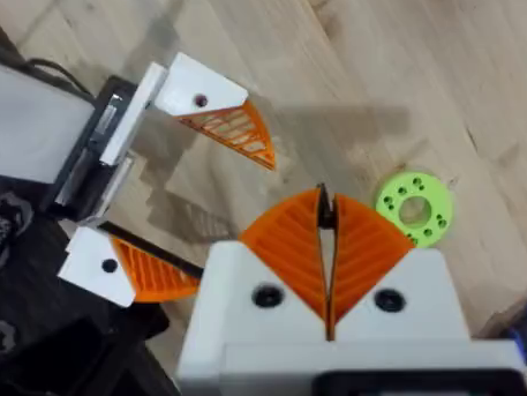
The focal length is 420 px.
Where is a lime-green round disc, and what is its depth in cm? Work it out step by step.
Location: (407, 186)
Opposite edges: (388, 179), (446, 228)
Size in the image = sqrt((446 - 388)**2 + (228 - 179)**2) = 76 px
Actual size ~ 9.0 cm
Depth = focal length * actual size / size in the image = 420 * 9.0 / 76 = 49.7 cm
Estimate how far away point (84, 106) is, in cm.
24.6
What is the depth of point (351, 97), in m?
0.467
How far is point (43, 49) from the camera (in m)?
0.437
